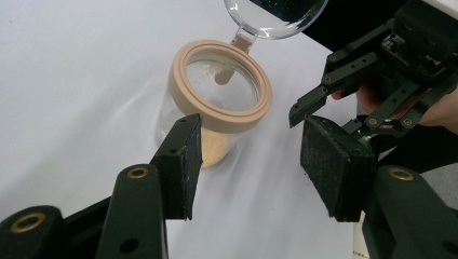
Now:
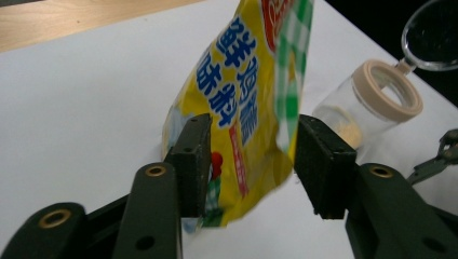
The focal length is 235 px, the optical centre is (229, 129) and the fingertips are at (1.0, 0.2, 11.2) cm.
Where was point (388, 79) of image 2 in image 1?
[230, 62]
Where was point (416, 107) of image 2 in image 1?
[262, 103]
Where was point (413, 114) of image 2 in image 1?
[257, 118]
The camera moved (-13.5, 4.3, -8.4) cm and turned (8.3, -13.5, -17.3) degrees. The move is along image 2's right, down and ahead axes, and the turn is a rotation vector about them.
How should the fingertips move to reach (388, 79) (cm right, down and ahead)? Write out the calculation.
Match in image 1: (230, 62)
Lens distortion: small
Corrected for the turn = (230, 62) rotated by (-8.3, 13.5, 17.3) degrees = (300, 107)
Shift in x = 300 - 388 = -88 px
Pixels from centre = 300 - 229 = 71 px
Depth = (focal length * move right - pixels from centre * move ahead) / shift = (235 * (-13.5) - 71 * (-8.4)) / (-88) = (-3172.5 - (-596.4)) / (-88) = -2576.1 / (-88) = 29.3 cm
Right of the camera: about 20.1 cm
Down from the camera: about -6.3 cm
From the fingertips = (right, down, depth) - fingertips = (20.1, -6.3, 29.3) - (1.0, 0.2, 11.2) = (19.1, -6.5, 18.1) cm
Is that point where the fingertips would close? no
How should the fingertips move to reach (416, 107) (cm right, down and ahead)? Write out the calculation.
Match in image 1: (262, 103)
Lens distortion: small
Corrected for the turn = (262, 103) rotated by (-8.3, 13.5, 17.3) degrees = (322, 157)
Shift in x = 322 - 416 = -94 px
Pixels from centre = 322 - 229 = 93 px
Depth = (focal length * move right - pixels from centre * move ahead) / shift = (235 * (-13.5) - 93 * (-8.4)) / (-94) = (-3172.5 - (-781.2)) / (-94) = -2391.3 / (-94) = 25.4 cm
Right of the camera: about 20.5 cm
Down from the camera: about -2.4 cm
From the fingertips = (right, down, depth) - fingertips = (20.5, -2.4, 25.4) - (1.0, 0.2, 11.2) = (19.5, -2.6, 14.2) cm
Is that point where the fingertips would close? no
